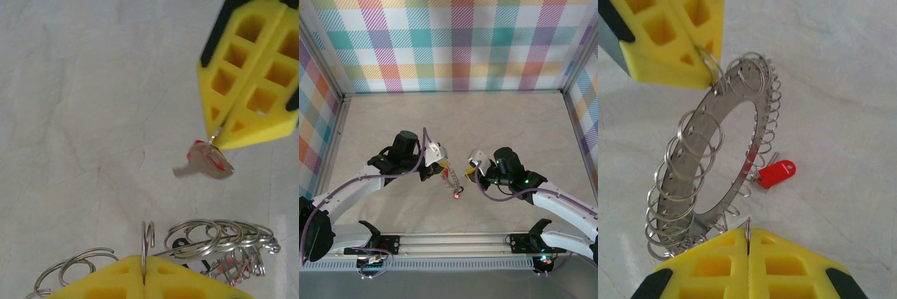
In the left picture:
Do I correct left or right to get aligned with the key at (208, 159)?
Measured against the claw, the key at (208, 159) lies right.
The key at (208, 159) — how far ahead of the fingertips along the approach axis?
The fingertips would come level with the key at (208, 159) after a forward move of 6cm.
